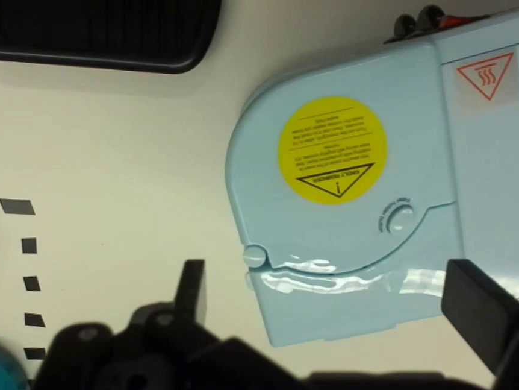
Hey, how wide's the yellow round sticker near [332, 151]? Something like 6.4 centimetres.
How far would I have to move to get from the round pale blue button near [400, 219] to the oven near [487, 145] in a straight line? They're about 6.6 centimetres apart.
